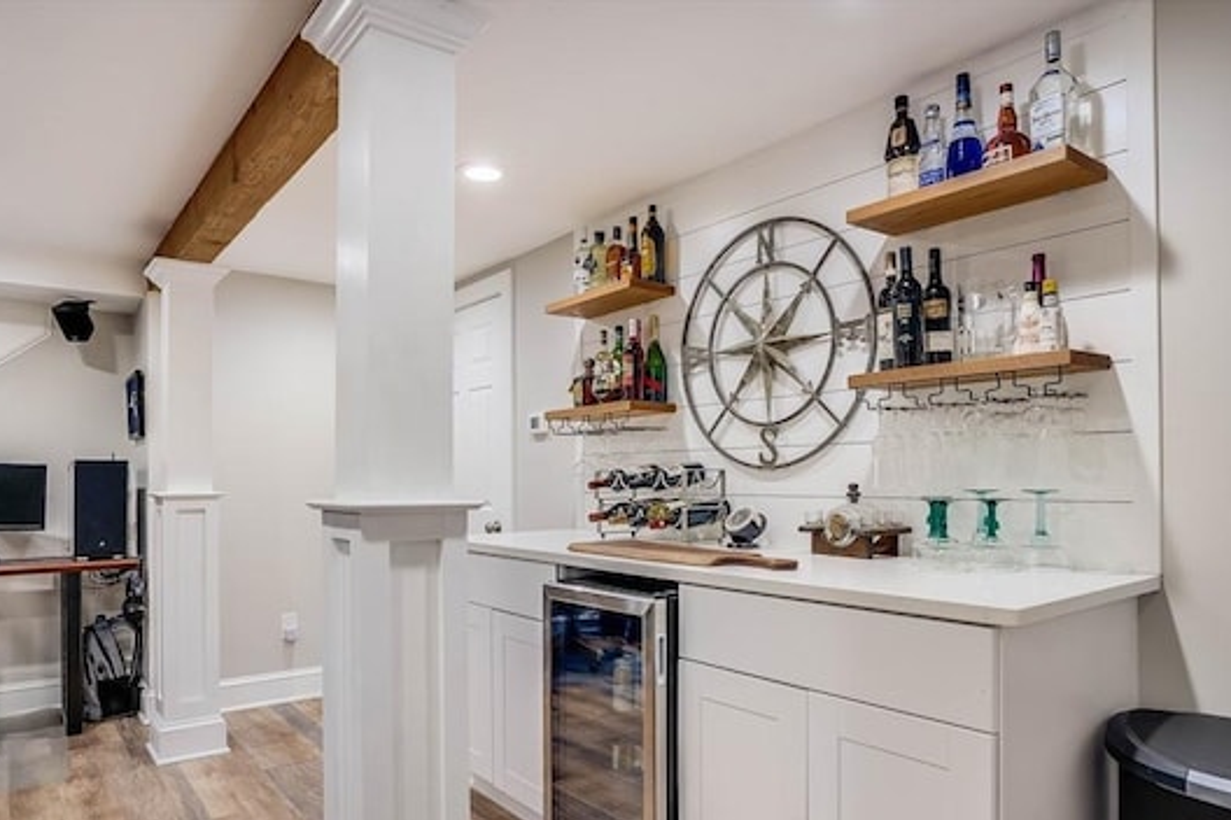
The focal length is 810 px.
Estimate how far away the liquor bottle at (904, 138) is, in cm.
211.3
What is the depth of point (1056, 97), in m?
1.825
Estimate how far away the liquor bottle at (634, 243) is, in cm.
299.0
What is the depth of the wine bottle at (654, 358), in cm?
298.4
